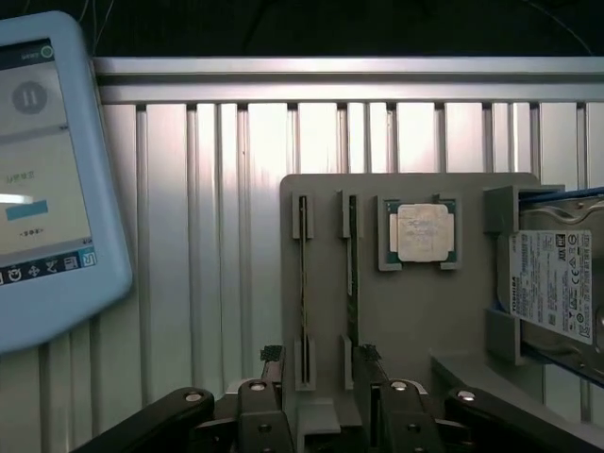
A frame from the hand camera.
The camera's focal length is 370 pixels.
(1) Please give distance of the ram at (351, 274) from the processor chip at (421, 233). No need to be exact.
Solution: Approx. 0.06 m
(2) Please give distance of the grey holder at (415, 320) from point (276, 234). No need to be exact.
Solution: Approx. 0.13 m
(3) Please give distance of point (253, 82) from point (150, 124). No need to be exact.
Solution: Approx. 0.09 m
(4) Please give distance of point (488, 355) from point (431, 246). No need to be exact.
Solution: Approx. 0.10 m
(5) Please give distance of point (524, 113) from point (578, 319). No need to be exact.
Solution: Approx. 0.18 m
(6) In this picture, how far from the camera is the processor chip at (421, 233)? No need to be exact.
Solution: Approx. 0.28 m
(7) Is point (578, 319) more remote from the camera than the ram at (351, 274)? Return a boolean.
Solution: False
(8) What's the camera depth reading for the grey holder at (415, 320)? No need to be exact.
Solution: Approx. 0.29 m
